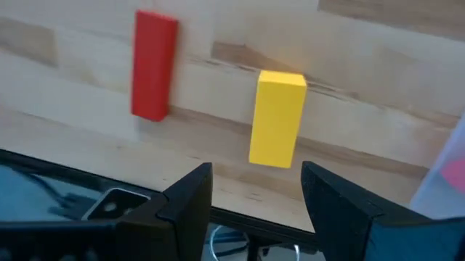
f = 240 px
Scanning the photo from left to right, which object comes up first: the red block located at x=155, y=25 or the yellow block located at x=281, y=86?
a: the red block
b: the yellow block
a: the red block
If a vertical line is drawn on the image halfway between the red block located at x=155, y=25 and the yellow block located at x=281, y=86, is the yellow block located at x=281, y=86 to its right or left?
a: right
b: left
a: right
